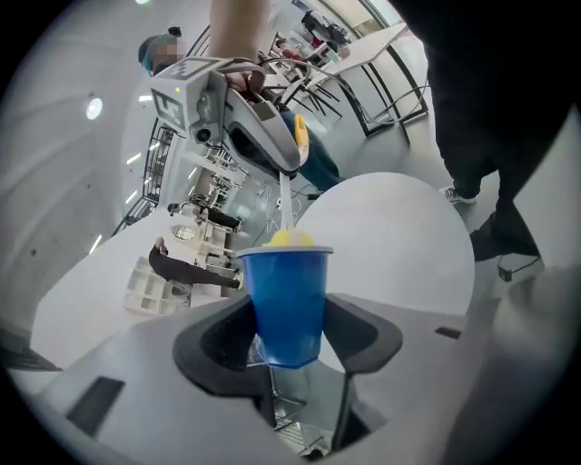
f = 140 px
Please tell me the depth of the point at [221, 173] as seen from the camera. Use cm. It's 446 centimeters away.
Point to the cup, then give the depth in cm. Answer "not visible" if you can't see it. [287, 285], 7 centimeters
